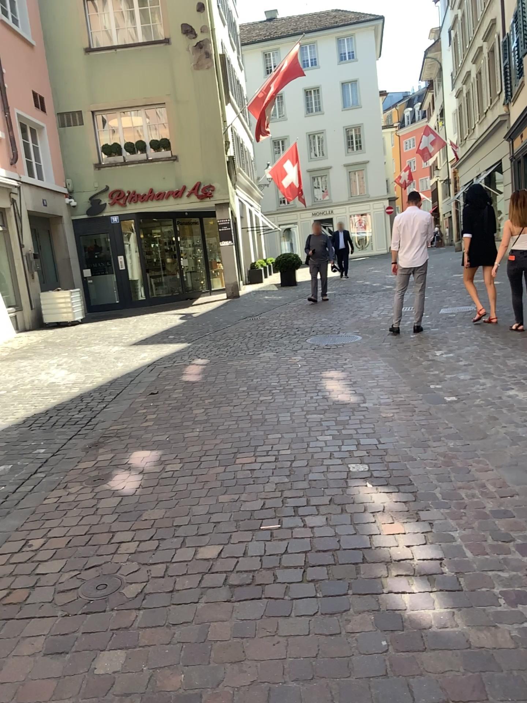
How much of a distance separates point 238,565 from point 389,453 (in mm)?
1432

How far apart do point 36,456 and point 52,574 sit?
176 cm

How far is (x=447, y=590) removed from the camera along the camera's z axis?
2.11 metres

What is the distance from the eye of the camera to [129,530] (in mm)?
2830

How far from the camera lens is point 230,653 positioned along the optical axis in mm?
1878

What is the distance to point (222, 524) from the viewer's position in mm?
2779

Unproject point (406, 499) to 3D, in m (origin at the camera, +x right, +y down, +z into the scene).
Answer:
(0.69, 0.73, 2.86)

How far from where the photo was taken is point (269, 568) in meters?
2.35

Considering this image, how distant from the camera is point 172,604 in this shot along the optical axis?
2178 mm

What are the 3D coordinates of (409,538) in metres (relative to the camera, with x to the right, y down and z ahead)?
(0.61, 0.80, 2.49)

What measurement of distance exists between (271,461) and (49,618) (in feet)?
5.32

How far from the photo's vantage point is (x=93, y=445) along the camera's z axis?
422cm

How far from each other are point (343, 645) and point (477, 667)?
1.32 ft

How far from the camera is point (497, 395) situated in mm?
4531

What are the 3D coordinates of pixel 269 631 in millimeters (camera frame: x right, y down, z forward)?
(15, 942, 1964)

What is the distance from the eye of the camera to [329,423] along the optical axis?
4.18 meters

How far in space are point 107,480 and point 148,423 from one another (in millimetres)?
1121
